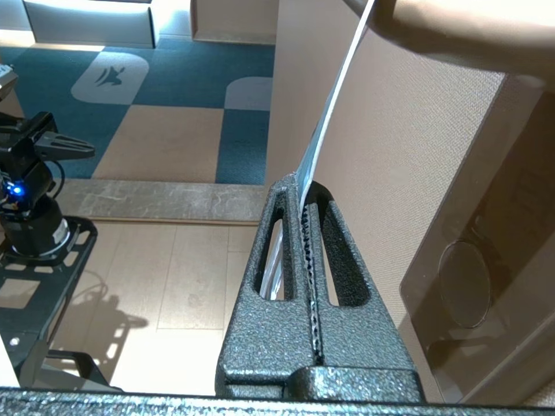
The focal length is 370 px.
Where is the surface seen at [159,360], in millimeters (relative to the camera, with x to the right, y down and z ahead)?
(-332, 430, 1034)

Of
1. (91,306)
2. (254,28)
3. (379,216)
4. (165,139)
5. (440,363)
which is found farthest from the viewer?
(254,28)

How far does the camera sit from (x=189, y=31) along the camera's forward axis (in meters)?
2.79

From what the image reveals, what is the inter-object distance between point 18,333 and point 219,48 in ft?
8.62

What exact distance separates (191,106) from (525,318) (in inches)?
83.28

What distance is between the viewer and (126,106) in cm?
202.4

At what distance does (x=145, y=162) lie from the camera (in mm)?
1668

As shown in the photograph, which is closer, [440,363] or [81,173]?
[440,363]

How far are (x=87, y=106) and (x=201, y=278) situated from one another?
1.36 m

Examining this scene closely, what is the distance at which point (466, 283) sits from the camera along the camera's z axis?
0.16 meters

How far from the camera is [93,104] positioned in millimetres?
2023

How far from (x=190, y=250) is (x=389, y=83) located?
3.791 ft

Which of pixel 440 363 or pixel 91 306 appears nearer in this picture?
pixel 440 363

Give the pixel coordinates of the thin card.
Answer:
(330, 110)

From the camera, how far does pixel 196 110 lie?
2.04 metres

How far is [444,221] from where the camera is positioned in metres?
0.17

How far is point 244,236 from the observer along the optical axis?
139.5cm

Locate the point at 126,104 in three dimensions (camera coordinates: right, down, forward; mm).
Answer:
(-845, -576, 2045)
